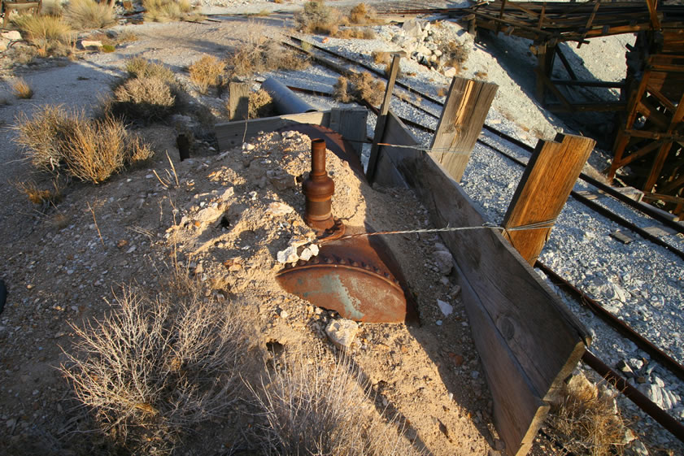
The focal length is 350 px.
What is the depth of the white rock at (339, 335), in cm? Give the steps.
Edges: (326, 325), (356, 337)
Real span ≈ 21.2 cm
Span in the image = √((356 − 326)² + (337 − 325)²) = 32 px
Depth = focal length × real span / span in the image = 350 × 21.2 / 32 = 231.9 cm
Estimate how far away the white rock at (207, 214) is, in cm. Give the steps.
Edges: (194, 220), (221, 210)
Real span ≈ 23.8 cm
Span in the image = √((221 − 194)² + (220 − 210)²) = 29 px
Depth = focal length × real span / span in the image = 350 × 23.8 / 29 = 287.2 cm
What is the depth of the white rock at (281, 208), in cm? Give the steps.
Edges: (266, 209), (294, 211)
Real span ≈ 22.5 cm
Span in the image = √((294 − 266)² + (211 − 209)²) = 28 px
Depth = focal length × real span / span in the image = 350 × 22.5 / 28 = 281.2 cm
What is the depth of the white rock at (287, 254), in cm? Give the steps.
Edges: (276, 255), (298, 255)
Real span ≈ 16.0 cm
Span in the image = 298 − 276 = 22 px
Depth = focal length × real span / span in the image = 350 × 16.0 / 22 = 254.5 cm
